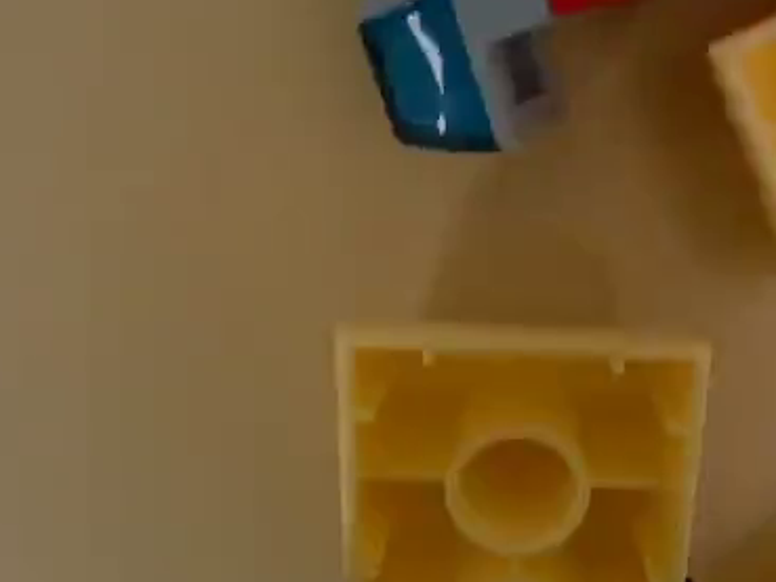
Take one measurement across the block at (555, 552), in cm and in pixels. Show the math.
Physical size ≈ 3.2 cm
Edge pixels: (346, 547), (687, 556)
Size in pixels = sqrt((687 - 346)^2 + (556 - 547)^2) = 341 px
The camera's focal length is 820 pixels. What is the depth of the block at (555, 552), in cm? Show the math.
Distance = focal length * physical size / size in pixels = 820 * 3.2 / 341 = 7.7 cm
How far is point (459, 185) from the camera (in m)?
0.091
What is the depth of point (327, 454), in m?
0.101
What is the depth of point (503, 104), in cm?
7.4
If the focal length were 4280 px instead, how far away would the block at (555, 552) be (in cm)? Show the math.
Distance = focal length * physical size / size in pixels = 4280 * 3.2 / 341 = 40.2 cm
